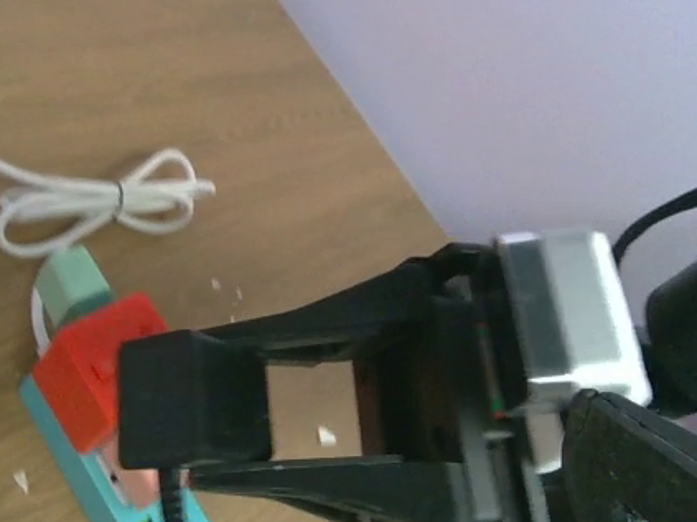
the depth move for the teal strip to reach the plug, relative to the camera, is closer
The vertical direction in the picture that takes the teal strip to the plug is up.
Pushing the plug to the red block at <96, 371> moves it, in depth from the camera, farther
